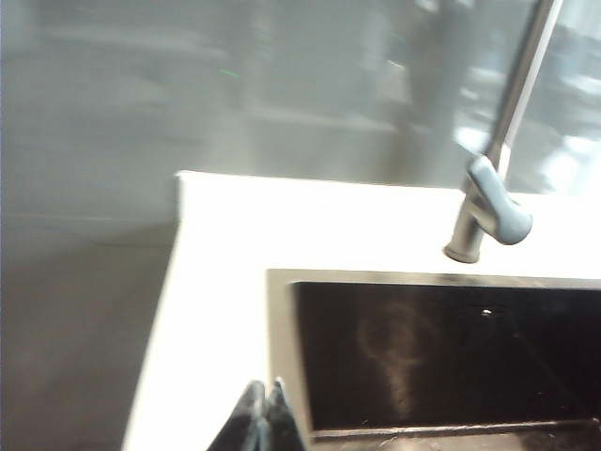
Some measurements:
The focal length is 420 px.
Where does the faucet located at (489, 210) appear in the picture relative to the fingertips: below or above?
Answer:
The faucet located at (489, 210) appears above the fingertips in the picture.
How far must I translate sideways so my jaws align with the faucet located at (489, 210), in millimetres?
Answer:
Just about 186mm to the right.
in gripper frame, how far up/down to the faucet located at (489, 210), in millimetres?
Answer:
Shift 113mm down.
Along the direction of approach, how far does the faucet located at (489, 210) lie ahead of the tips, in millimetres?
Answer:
The faucet located at (489, 210) is 316mm ahead.
